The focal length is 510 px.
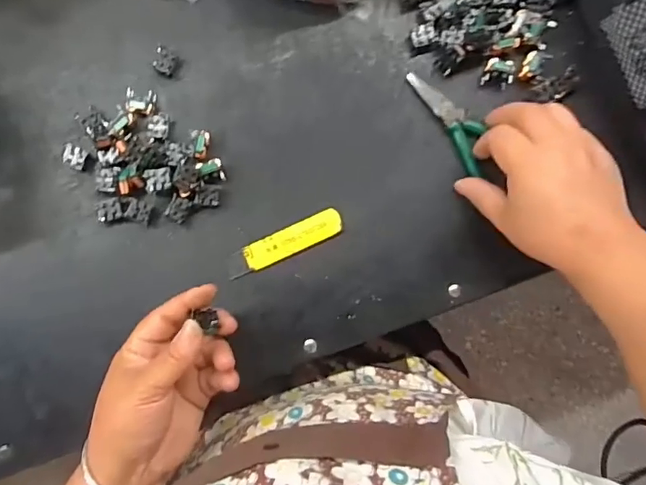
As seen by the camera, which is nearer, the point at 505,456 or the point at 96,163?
the point at 505,456

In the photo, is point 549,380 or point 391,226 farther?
point 549,380

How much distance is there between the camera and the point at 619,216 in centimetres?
34.2

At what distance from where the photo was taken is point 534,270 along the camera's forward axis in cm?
41.1

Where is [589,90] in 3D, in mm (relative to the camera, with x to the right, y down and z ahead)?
(210, -120, 418)

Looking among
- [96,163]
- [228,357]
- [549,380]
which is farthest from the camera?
[549,380]

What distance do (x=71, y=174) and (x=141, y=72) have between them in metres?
0.100

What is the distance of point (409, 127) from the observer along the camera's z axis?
1.358 ft

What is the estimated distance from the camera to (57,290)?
39.2 cm

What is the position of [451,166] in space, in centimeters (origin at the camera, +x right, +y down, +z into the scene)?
(10.2, -6.1, 41.3)

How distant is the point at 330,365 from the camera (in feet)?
1.488

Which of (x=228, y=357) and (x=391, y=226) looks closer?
(x=228, y=357)

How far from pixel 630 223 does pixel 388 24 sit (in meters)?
0.234

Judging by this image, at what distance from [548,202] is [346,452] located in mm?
205

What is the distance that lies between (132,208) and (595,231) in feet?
1.071

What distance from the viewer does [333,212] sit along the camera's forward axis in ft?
1.322

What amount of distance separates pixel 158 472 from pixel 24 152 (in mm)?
270

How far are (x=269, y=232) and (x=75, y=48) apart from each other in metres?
0.219

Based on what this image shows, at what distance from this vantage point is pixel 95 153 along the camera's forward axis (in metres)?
0.391

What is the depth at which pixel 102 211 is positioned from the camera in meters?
0.386

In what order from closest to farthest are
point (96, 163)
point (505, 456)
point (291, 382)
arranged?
point (505, 456)
point (96, 163)
point (291, 382)

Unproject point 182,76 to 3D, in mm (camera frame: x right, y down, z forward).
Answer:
(-115, -136, 408)

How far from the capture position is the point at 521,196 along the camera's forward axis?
1.160ft
